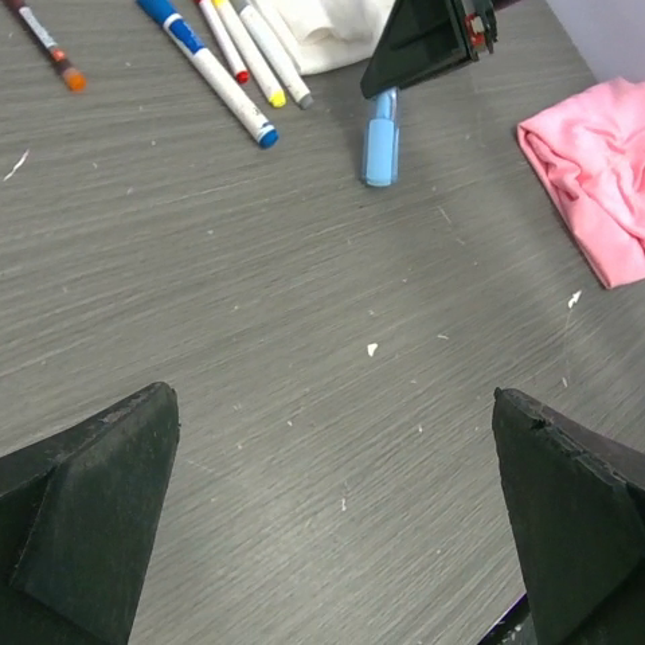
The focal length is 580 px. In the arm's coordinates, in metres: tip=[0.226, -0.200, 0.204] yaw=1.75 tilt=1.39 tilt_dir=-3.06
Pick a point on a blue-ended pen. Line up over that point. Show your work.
Blue-ended pen: pixel (227, 88)
Where the gripper would land: (168, 514)
Error right in the image ≈ -0.005 m (as if seen from straight overhead; perspective puts the point's pixel right of the landing spot)
Error up in the image ≈ 0.285 m
Image right, in the arm's axes = (cos(yaw), sin(yaw)) = (cos(1.75), sin(1.75)) = (-0.178, 0.984)
Image up, in the arm's axes = (-sin(yaw), cos(yaw)) = (-0.984, -0.178)
Move = error right * image right + error up * image up = -0.005 * (-0.178, 0.984) + 0.285 * (-0.984, -0.178) = (-0.280, -0.056) m
Goal = tip + move = (0.226, -0.200) + (-0.280, -0.056) = (-0.054, -0.256) m
Length of the move = sqrt((-0.280)^2 + (-0.056)^2) = 0.286 m
Lined up before the move (within 0.02 m)? 0.286 >= 0.02, so no
